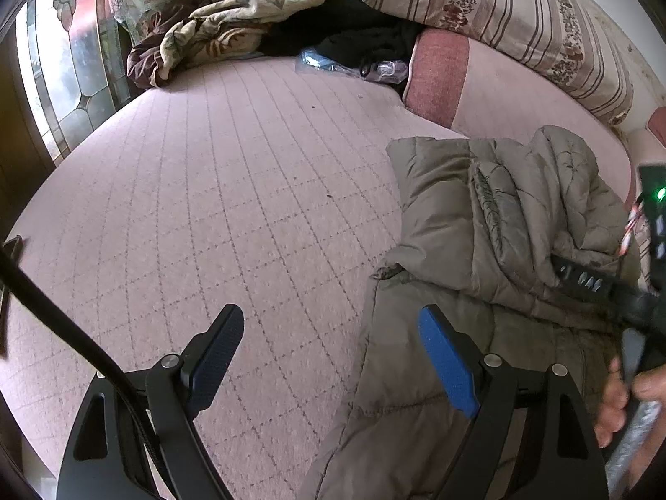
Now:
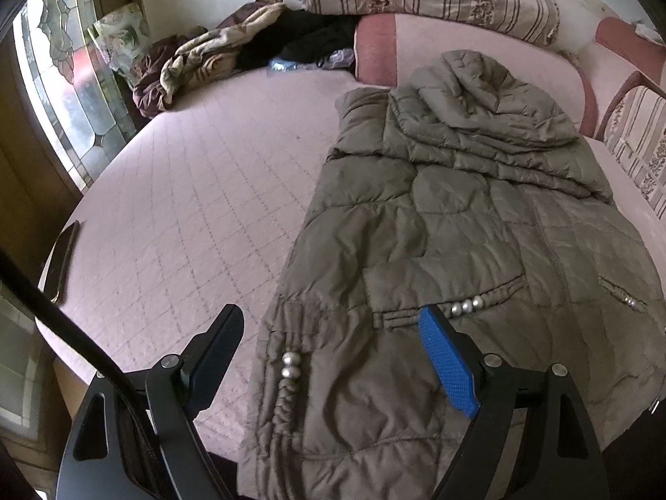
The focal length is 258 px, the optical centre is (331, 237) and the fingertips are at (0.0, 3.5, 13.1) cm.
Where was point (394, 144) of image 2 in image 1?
[483, 281]
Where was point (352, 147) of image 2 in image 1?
[430, 277]
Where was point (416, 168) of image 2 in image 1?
[493, 312]
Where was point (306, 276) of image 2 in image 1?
out of view
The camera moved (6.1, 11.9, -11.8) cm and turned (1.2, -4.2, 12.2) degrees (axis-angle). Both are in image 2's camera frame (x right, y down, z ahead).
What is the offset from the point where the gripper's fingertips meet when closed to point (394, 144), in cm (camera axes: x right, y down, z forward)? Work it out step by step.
Match in image 1: (483, 281)
Lens distortion: too large to triangulate
Depth: about 27.9 cm
Right of the camera: about 7.2 cm
Down from the camera: about -10.7 cm
Offset = (right, down, depth) - fingertips = (7.2, -10.7, 27.9) - (0.0, 3.5, 13.1) = (7.2, -14.2, 14.8) cm
If I closed now, would that point be between the fingertips? no
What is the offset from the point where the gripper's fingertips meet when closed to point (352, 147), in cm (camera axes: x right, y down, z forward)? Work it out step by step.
Match in image 1: (430, 277)
Lens distortion: small
With the camera's turn undone = (430, 277) rotated by (-1.2, 4.2, -12.2) degrees = (460, 259)
Disparity in y = 259 - 147 = 112 px
Pixels from centre = 259 - 237 = 22 px
Depth = (focal length * move down - pixels from centre * move ahead) / disparity = (258 * 11.9 - 22 * (-11.8)) / 112 = (3070.2 - (-259.6)) / 112 = 3329.8 / 112 = 29.7 cm
Right of the camera: about 2.5 cm
Down from the camera: about -10.8 cm
Offset = (right, down, depth) - fingertips = (2.5, -10.8, 29.7) - (0.0, 3.5, 13.1) = (2.5, -14.3, 16.6) cm
If I closed now, would that point be between the fingertips? no
